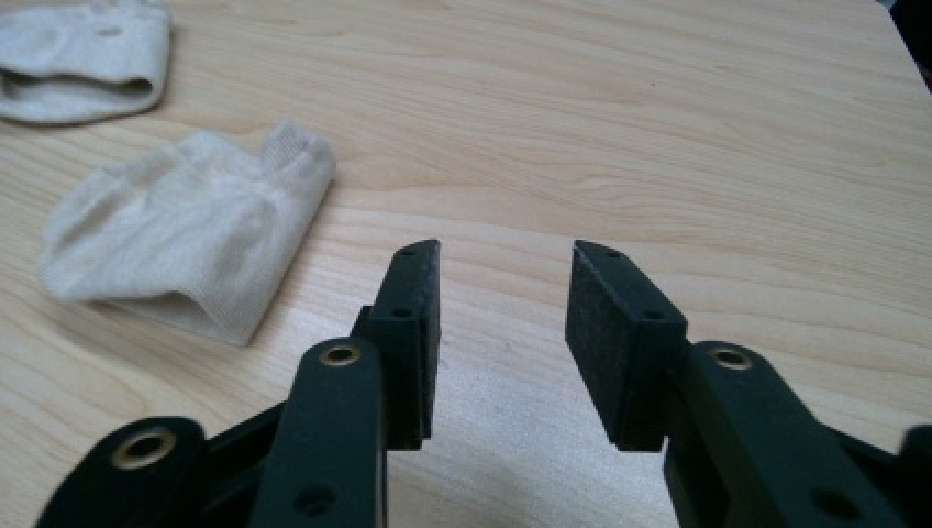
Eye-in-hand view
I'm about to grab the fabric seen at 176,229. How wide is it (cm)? 8.6
